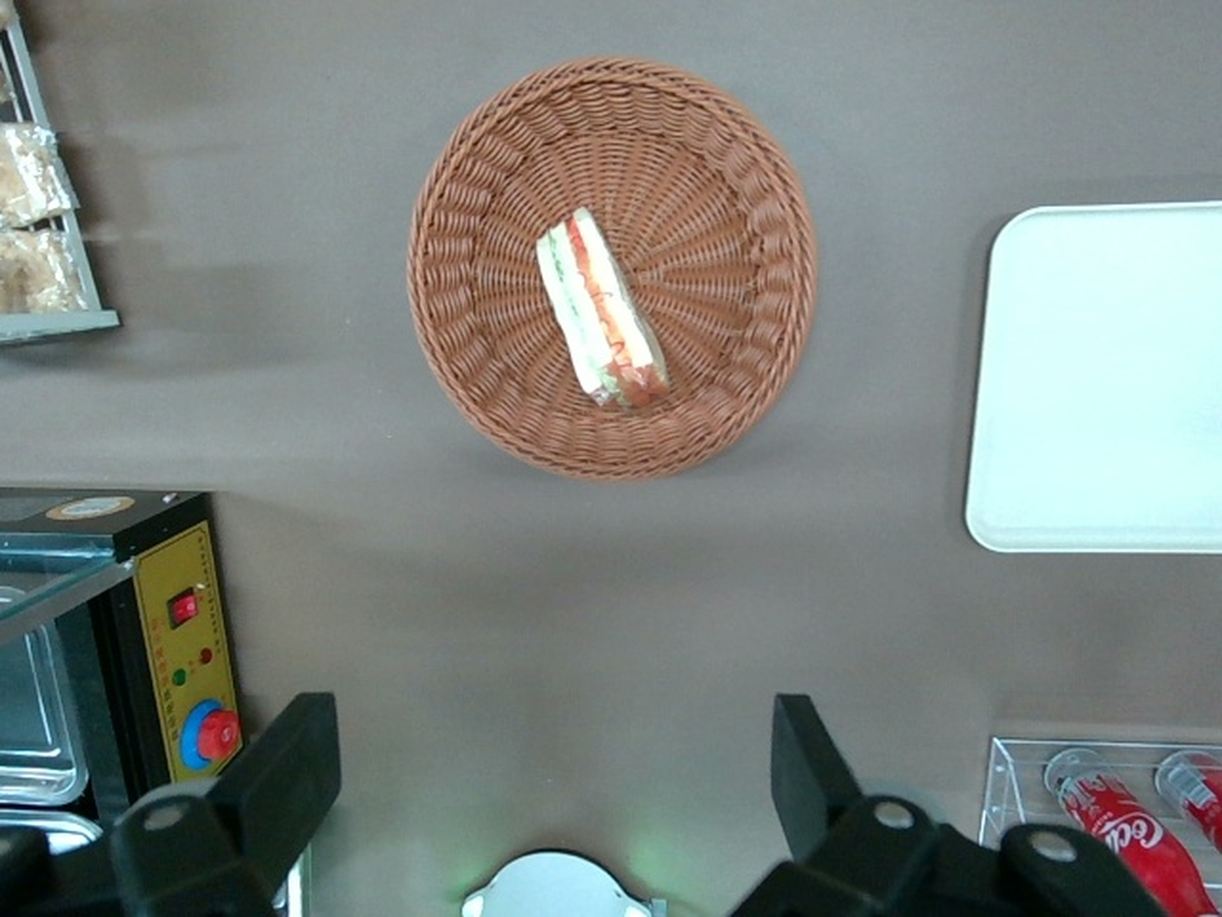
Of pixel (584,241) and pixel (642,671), pixel (642,671) is lower.
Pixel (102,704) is 6 inches above the work surface.
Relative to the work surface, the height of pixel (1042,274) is 0 inches.
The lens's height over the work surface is 23 inches.
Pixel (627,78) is 2 inches above the work surface.
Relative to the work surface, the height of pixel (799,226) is 2 inches.
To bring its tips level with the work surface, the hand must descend 18 inches.
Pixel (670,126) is 1 inch above the work surface.
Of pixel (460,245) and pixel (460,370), pixel (460,245) is lower.
